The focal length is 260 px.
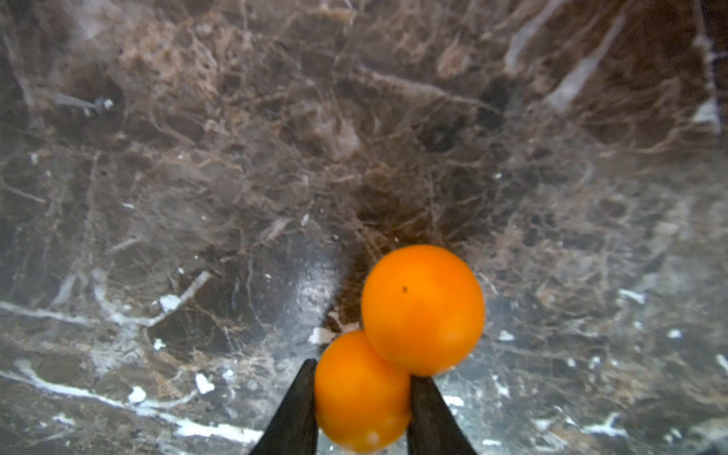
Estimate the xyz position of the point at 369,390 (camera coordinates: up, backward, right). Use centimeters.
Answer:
(-4.3, -7.2, 0.2)

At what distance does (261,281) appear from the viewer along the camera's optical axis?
9.7 centimetres

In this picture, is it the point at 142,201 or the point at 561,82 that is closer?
the point at 561,82

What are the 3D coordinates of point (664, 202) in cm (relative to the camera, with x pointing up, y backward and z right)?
(0.6, -7.3, 8.7)

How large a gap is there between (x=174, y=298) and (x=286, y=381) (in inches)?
2.21

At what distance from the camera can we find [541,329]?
8.8 cm

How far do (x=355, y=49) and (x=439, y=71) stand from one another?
0.080 ft

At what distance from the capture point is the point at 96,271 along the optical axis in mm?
105

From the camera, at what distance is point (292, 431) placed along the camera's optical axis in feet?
0.205

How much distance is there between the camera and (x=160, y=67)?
80 millimetres

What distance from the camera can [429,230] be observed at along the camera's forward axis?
84mm

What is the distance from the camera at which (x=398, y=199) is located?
0.269 ft

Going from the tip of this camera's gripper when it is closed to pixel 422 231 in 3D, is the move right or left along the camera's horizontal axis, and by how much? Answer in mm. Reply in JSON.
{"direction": "right", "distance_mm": 19}

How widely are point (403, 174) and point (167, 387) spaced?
5.50 inches

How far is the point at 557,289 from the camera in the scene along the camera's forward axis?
0.084 meters

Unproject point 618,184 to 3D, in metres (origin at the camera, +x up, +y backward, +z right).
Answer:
(0.011, -0.073, 0.074)

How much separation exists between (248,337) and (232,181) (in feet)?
0.195

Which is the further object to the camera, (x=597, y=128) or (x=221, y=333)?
(x=221, y=333)

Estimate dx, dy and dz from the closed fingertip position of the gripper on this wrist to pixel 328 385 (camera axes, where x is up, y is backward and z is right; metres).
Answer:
(0.007, 0.020, -0.011)

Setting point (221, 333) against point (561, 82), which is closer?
point (561, 82)

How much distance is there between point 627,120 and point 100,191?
0.563ft

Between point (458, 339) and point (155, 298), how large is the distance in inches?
4.60

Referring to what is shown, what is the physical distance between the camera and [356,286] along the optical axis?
0.303ft

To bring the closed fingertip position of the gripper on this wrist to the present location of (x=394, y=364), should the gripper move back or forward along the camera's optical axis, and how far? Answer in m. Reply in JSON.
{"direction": "back", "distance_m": 0.027}

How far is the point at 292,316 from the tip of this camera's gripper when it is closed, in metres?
0.033
